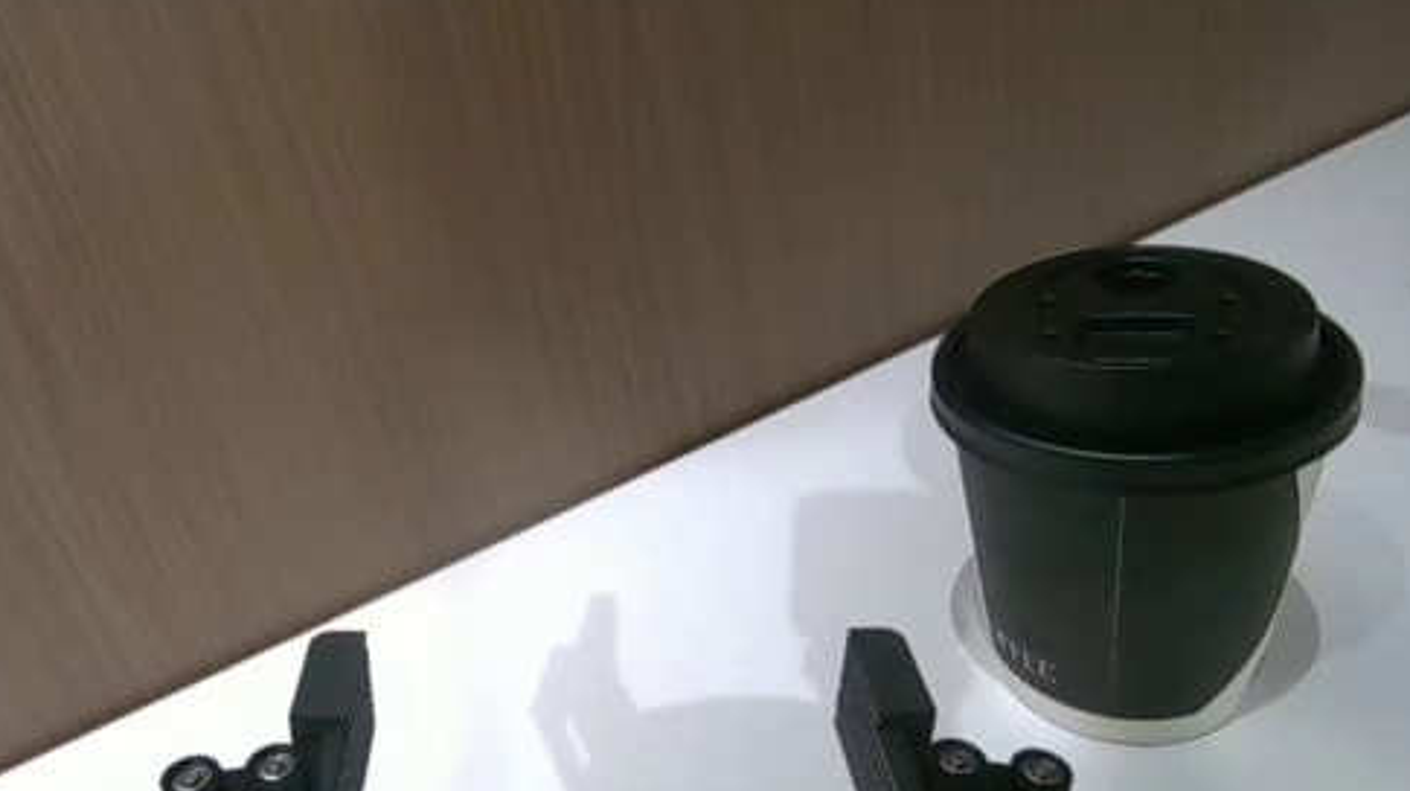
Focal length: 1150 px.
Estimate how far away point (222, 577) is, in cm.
38.0
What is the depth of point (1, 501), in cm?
33.7
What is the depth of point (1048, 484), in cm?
24.1
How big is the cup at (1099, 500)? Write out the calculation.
Actual size ≈ 11.9 cm
Edges: (1021, 697), (1200, 252)
Size in the image = √((1200 - 1021)² + (697 - 252)²) = 480 px
